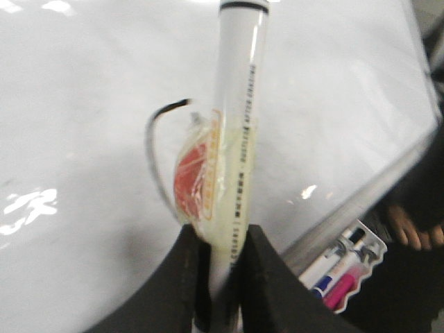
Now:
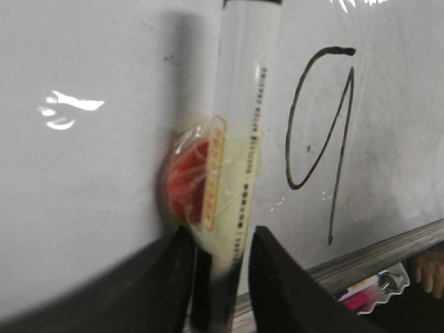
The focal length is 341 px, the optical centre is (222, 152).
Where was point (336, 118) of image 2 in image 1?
hidden
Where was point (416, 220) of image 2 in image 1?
[337, 197]
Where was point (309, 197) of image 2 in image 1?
hidden
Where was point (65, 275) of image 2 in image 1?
out of view
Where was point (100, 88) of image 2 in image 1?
out of view
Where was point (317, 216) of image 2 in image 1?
hidden
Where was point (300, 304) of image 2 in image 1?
on the gripper
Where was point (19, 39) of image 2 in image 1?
out of view
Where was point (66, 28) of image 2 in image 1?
out of view
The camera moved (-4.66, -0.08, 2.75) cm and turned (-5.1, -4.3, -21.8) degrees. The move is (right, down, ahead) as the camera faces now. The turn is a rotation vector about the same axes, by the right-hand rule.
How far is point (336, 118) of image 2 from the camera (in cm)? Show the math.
In image 1: hidden, so can't triangulate
Depth by eye: about 17.0 cm
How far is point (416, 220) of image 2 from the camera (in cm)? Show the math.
In image 1: (337, 197)
Lens distortion: small
Without the rotation = (337, 197) rotated by (5.1, 4.3, 21.8) degrees = (344, 213)
Disparity in x = 344 - 416 = -72 px
Pixels from centre = 344 - 222 = 122 px
Depth = (focal length * move right - pixels from centre * move ahead) / disparity = (341 * (-4.66) - 122 * 2.75) / (-72) = (-1589.06 - 335.5) / (-72) = -1924.56 / (-72) = 26.7 cm
